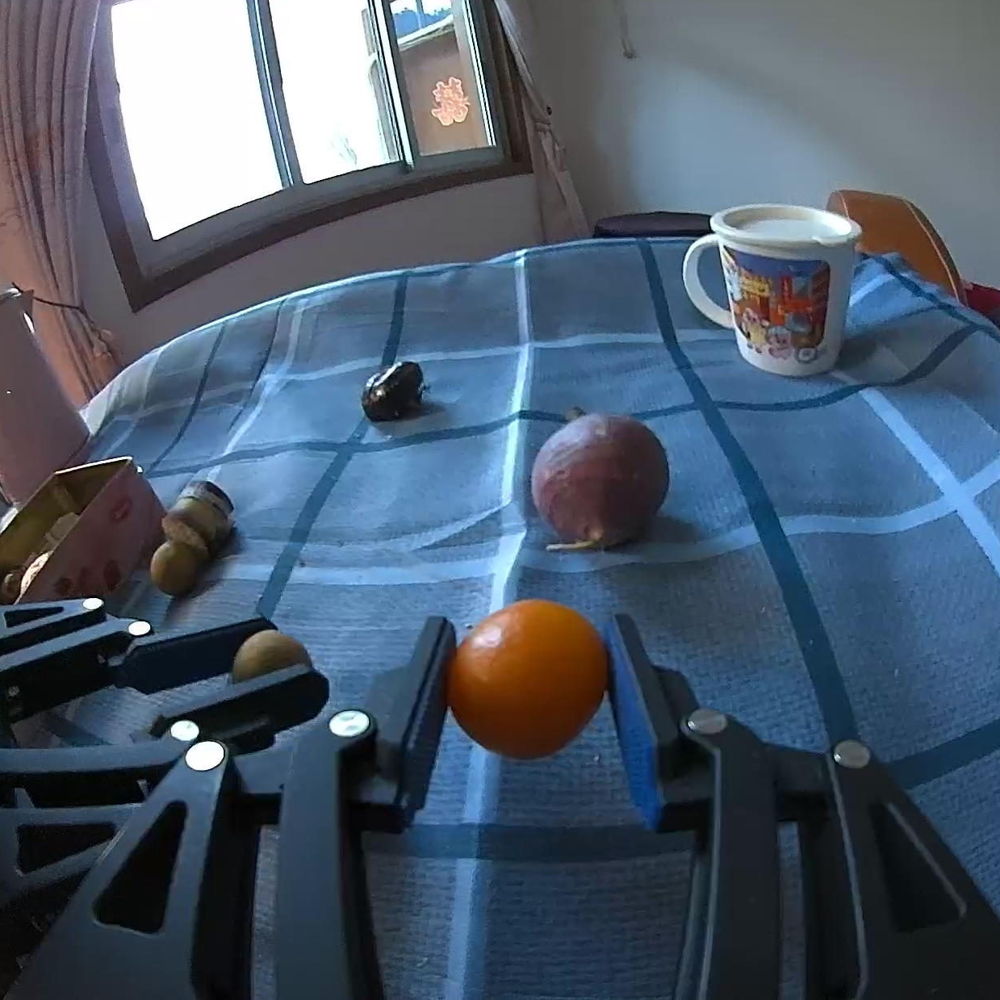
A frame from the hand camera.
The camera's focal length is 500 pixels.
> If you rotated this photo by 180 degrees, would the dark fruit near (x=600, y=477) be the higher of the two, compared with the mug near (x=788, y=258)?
yes
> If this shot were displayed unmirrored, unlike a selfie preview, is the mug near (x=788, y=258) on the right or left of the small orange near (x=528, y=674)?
right
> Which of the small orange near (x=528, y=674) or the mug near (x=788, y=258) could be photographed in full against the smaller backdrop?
the small orange
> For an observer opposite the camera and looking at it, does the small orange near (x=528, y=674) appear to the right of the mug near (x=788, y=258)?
yes
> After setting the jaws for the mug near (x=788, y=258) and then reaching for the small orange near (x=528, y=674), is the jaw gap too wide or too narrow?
too wide
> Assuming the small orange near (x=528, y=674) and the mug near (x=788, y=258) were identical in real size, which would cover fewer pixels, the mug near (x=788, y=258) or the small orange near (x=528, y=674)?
the mug
